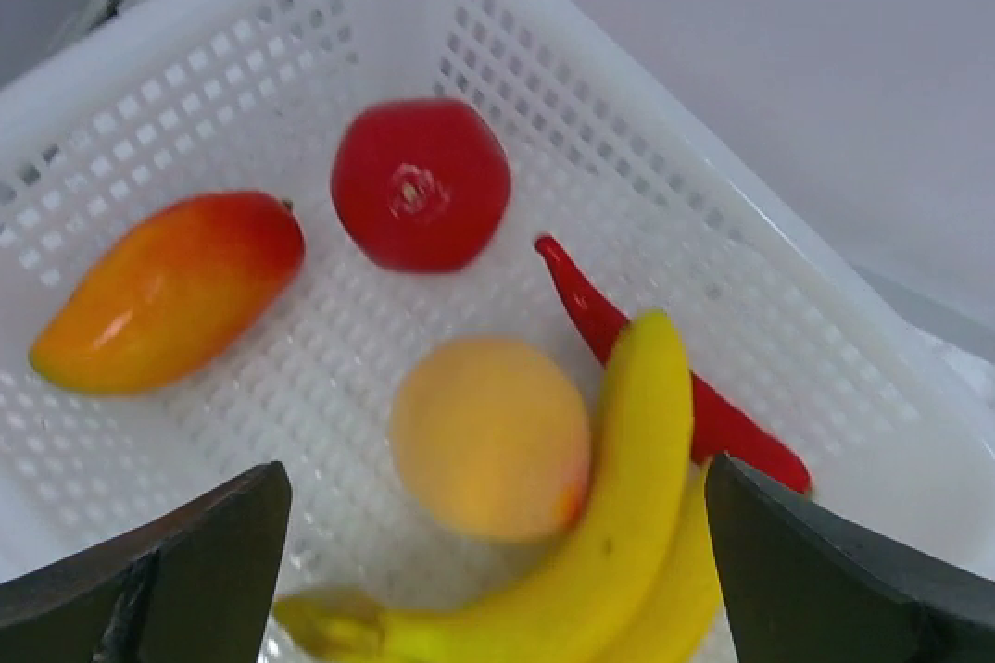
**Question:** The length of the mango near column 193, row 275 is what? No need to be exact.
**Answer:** 11cm.

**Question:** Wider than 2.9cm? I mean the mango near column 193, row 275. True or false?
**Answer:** True.

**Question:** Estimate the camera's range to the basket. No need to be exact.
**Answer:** 28cm.

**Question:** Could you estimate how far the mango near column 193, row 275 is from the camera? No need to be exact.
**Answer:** 28cm.

